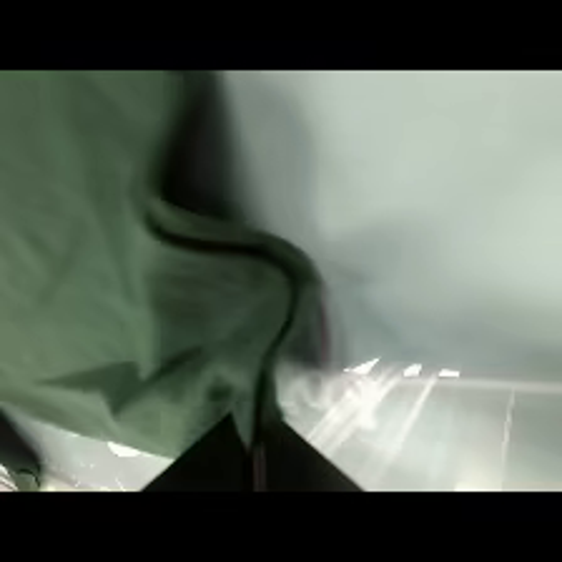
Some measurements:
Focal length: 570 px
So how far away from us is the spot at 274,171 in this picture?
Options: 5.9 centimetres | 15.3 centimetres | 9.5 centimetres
15.3 centimetres
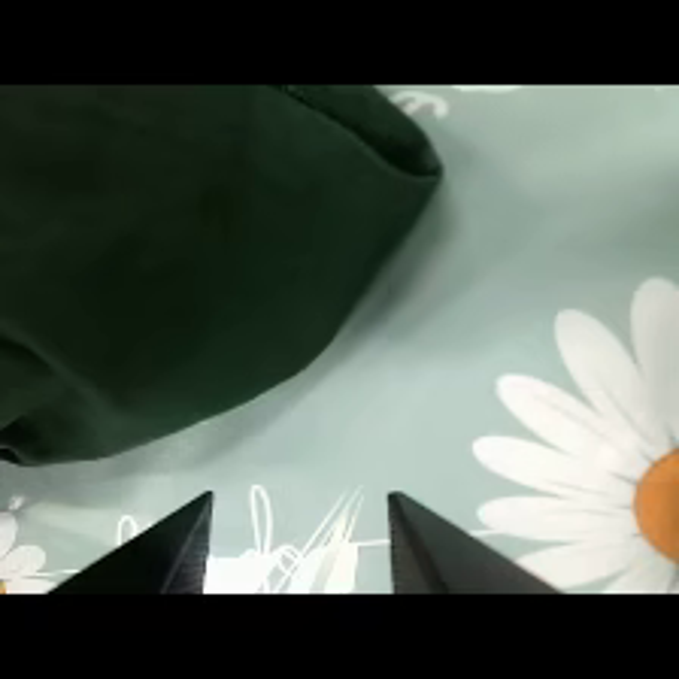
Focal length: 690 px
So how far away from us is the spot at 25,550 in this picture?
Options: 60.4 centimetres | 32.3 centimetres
32.3 centimetres
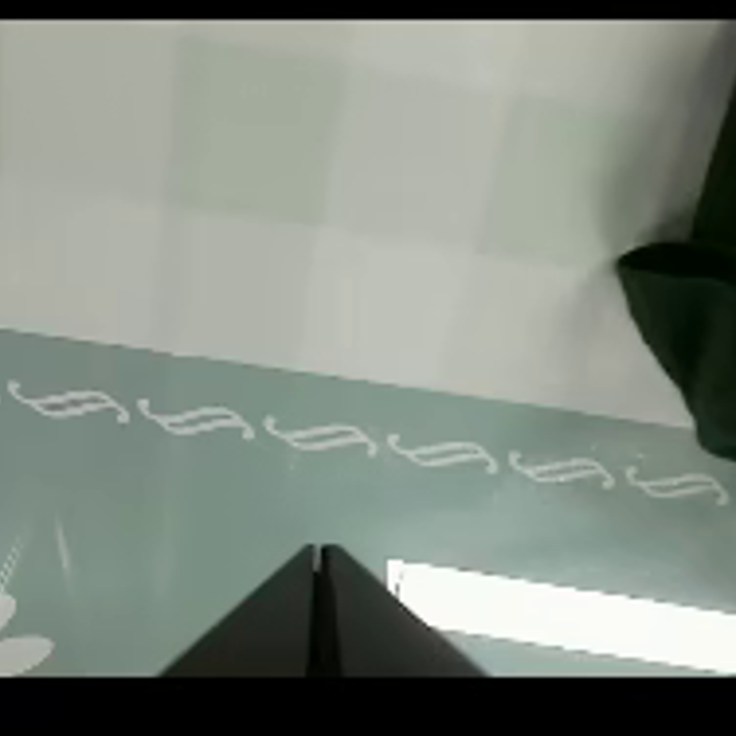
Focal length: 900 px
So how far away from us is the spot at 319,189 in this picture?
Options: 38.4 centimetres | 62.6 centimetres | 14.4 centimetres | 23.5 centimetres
23.5 centimetres
